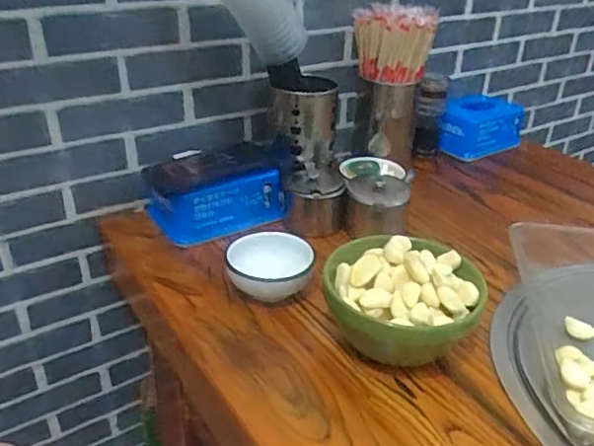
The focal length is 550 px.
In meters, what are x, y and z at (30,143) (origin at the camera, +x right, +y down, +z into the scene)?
(-0.322, -0.096, 0.668)

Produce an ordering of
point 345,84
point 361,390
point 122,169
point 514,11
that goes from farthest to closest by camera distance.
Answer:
point 514,11 → point 345,84 → point 122,169 → point 361,390

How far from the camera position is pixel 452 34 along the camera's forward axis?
1.03 m

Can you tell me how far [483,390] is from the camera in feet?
1.66

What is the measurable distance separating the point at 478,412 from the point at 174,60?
1.800ft

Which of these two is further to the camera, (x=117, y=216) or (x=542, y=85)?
(x=542, y=85)

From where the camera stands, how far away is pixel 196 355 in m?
0.54

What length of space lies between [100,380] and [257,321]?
1.456 ft

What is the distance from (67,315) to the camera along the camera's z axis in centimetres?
80.7

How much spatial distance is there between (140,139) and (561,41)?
0.99 m

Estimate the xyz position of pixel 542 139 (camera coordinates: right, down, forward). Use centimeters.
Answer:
(59.6, -20.3, 134.6)

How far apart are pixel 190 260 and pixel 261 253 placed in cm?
10.5

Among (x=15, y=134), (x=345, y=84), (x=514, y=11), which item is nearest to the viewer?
(x=15, y=134)

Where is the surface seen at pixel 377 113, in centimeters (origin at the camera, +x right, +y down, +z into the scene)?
(13.5, -18.3, 92.9)

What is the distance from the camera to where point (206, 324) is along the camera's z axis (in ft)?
1.87

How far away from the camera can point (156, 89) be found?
2.421 feet

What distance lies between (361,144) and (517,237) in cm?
36.0

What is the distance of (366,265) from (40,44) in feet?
1.46

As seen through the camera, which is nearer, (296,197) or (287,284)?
(287,284)

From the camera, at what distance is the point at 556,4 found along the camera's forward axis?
1.16 m

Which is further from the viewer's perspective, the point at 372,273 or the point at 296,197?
the point at 296,197

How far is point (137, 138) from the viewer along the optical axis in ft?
2.44

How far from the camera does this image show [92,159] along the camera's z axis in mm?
725
